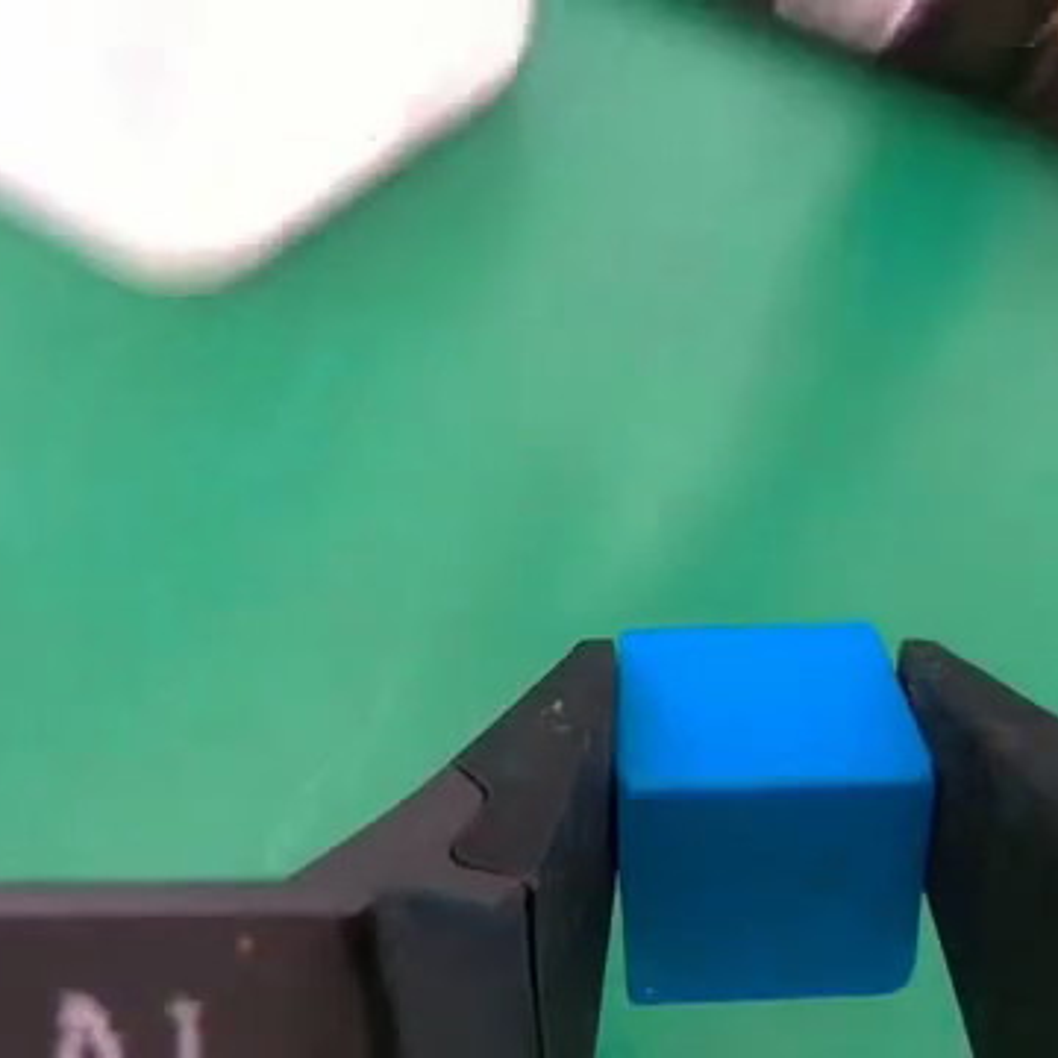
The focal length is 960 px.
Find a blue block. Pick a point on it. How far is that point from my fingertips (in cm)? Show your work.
Where the fingertips would meet: pixel (754, 705), depth ~ 11.0 cm
Blue block: pixel (768, 800), depth ~ 8.6 cm
Forward = object depth - fingertip depth = 8.6 - 11.0 = -2.4 cm
Right of the fingertips ~ -0.1 cm
Down from the fingertips ~ 0.4 cm
Total distance = sqrt(forward**2 + right**2 + down**2) = sqrt((-2.4)**2 + (-0.1)**2 + 0.4**2) = 2.4 cm
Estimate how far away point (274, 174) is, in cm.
25.5
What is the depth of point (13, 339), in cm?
23.5
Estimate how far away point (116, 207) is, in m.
0.24
